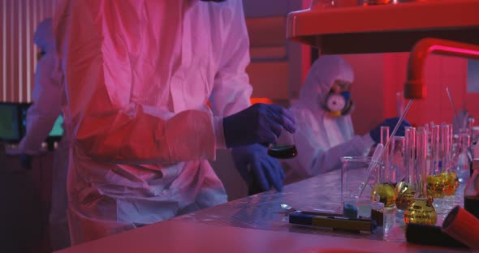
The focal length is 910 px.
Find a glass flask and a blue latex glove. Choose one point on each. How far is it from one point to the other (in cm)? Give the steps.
Glass flask: pixel (421, 195), depth ≈ 186.3 cm
Blue latex glove: pixel (257, 125), depth ≈ 192.3 cm
Offset in the image plane ≈ 36.5 cm
Depth offset = 192.3 - 186.3 = 6.0 cm
Distance = √(offset in the image plane² + depth offset²) = √(36.5² + 6.0²) = 37.0 cm
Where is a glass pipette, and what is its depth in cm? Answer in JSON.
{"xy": [384, 147], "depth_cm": 193.9}
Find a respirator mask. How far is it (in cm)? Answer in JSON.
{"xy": [338, 100], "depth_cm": 404.7}
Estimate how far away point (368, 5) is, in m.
1.665
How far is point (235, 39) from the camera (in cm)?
241.1
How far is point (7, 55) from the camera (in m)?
5.567
